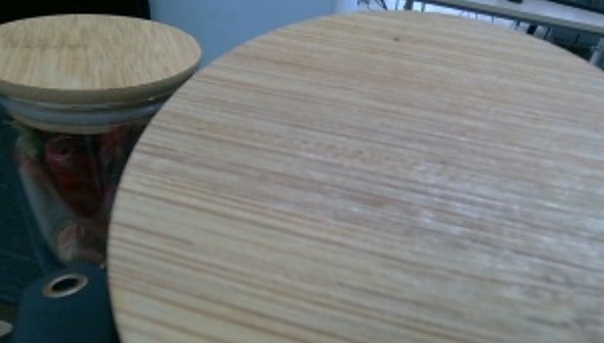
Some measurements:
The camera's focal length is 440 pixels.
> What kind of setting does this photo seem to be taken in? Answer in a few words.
An indoor room
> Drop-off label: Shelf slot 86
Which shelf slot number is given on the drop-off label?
The drop-off label gives shelf slot 86.
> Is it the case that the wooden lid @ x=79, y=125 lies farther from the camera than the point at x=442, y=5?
Nope
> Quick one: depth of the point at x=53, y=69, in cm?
About 12.4 cm from the camera.
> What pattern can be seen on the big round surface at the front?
It has a striped wood grain with thin darker brown lines.
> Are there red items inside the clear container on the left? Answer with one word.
Yes
